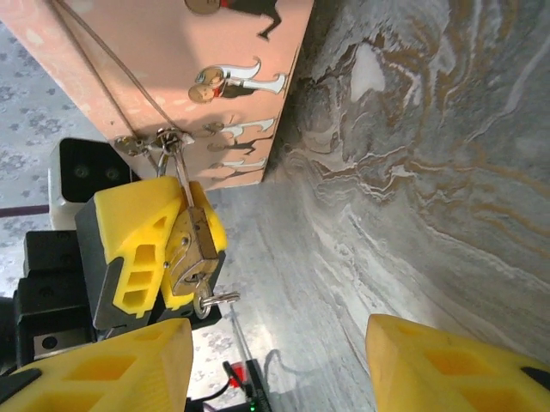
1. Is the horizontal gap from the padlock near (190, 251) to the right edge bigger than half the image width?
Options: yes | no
yes
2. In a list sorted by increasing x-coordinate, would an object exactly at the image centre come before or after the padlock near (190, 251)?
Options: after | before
after
